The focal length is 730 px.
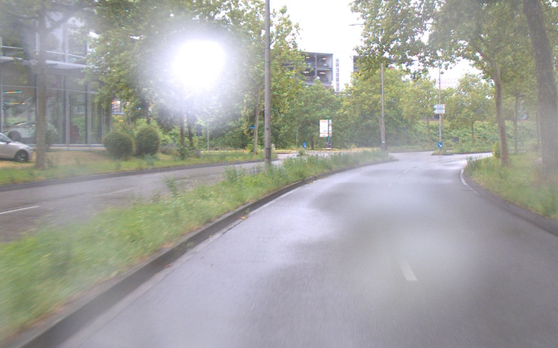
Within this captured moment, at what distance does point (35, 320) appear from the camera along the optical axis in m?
5.49

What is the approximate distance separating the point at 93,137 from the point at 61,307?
46.4 m

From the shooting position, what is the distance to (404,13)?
114 ft

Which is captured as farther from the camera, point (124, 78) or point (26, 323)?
point (124, 78)

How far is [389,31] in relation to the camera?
114ft

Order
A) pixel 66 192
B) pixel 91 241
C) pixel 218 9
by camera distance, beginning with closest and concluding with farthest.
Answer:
pixel 91 241, pixel 66 192, pixel 218 9

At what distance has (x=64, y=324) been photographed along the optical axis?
5.69m

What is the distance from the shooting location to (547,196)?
56.1ft

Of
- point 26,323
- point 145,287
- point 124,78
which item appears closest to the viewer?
point 26,323

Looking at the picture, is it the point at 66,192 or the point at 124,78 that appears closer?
the point at 66,192

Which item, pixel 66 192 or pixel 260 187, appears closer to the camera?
pixel 260 187

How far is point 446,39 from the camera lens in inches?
1549

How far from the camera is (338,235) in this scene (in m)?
12.0

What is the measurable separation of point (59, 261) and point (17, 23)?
23.0 meters

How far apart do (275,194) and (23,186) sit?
822 cm

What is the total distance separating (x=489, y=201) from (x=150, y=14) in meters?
15.4

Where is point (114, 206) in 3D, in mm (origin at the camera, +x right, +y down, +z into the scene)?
(-2663, 504, 12123)

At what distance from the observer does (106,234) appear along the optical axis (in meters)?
9.00

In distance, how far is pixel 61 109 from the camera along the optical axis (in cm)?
4868

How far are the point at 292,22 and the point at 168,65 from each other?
13.3 meters

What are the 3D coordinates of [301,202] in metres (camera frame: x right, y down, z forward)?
(0.57, 0.68, 18.65)

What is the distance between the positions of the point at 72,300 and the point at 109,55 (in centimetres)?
3703

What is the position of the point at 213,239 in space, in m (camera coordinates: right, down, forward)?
(-1.01, 0.96, 11.44)
